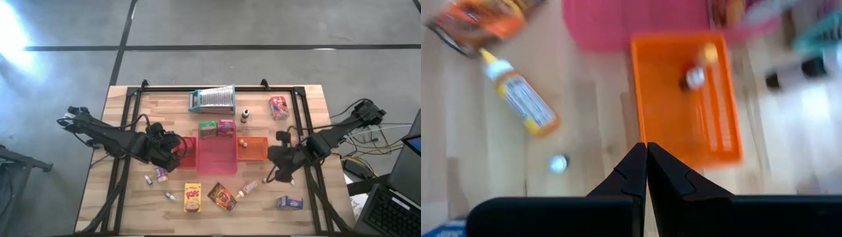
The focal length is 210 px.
Determine the left-right offset of the small bottle located at (521, 97) from the fingertips. I need it in cm. Round it. Don't use digits.

thirteen centimetres to the left

would 8.8 centimetres of forward travel leave the gripper short of the small bottle located at (521, 97)
Write 1 for yes and 0 for no.

1

